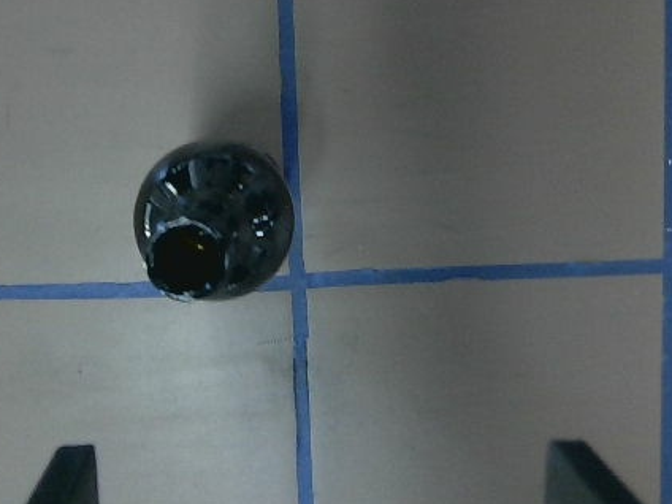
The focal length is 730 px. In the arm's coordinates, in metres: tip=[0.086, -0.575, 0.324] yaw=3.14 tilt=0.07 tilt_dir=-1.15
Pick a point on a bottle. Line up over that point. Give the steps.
Bottle: pixel (214, 208)
Where the gripper would land: (297, 262)
Gap right in the image: about -0.032 m
Gap up in the image: about 0.048 m
Image right, in the arm's axes = (cos(yaw), sin(yaw)) = (cos(3.14), sin(3.14)) = (-1.000, 0.002)
Image up, in the arm's axes = (-sin(yaw), cos(yaw)) = (-0.002, -1.000)
Move = gap right * image right + gap up * image up = -0.032 * (-1.000, 0.002) + 0.048 * (-0.002, -1.000) = (0.032, -0.048) m
Target = tip + move = (0.086, -0.575) + (0.032, -0.048) = (0.118, -0.623) m
Length of the move = sqrt(0.032^2 + (-0.048)^2) = 0.058 m
Lined up before the move (within 0.02 m)? 0.058 >= 0.02, so no
